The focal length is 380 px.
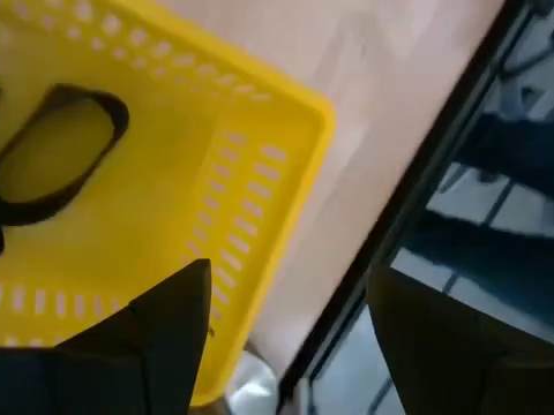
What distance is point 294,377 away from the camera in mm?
264

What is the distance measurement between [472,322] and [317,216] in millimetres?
168

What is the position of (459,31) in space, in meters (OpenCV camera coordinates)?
(0.119, -0.115, 0.253)

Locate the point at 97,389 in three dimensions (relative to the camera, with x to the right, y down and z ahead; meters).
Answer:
(-0.022, 0.022, 0.044)

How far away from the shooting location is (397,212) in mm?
266

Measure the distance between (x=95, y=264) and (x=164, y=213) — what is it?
0.039 m

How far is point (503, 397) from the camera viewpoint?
5.8 centimetres

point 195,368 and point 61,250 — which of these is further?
point 61,250

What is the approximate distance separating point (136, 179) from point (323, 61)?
11.6 centimetres

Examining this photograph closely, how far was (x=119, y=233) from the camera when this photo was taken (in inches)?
6.51

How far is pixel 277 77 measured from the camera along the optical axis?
13.0 centimetres

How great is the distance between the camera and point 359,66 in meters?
0.217

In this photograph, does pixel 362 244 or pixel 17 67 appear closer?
pixel 17 67

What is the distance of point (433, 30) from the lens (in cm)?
23.9

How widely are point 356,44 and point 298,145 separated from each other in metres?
0.102

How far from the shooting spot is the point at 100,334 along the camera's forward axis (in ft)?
0.200

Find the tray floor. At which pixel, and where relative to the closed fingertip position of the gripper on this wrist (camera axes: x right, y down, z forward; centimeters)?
(146, 232), offset (-6.4, -0.9, 6.3)

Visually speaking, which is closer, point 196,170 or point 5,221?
point 5,221
